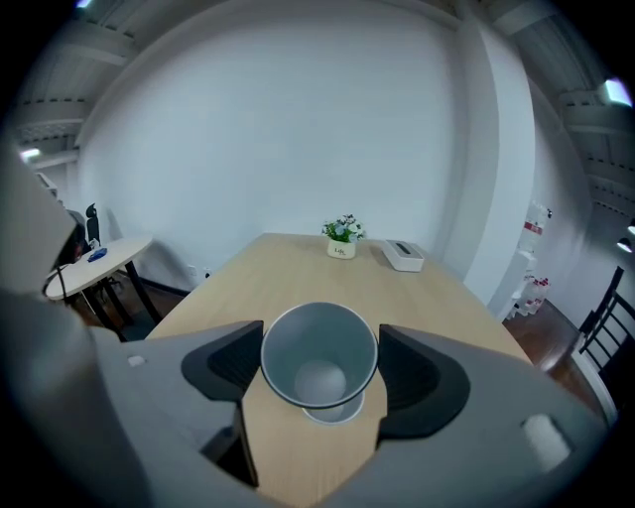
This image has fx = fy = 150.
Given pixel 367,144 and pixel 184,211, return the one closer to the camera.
Pixel 367,144
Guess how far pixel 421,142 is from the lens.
0.638 metres
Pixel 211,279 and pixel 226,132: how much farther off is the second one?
0.228 metres
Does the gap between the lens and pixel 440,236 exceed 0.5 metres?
Yes
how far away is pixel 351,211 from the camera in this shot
0.843 metres
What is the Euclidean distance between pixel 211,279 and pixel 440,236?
1.274 metres
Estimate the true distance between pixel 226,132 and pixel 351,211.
0.914 metres
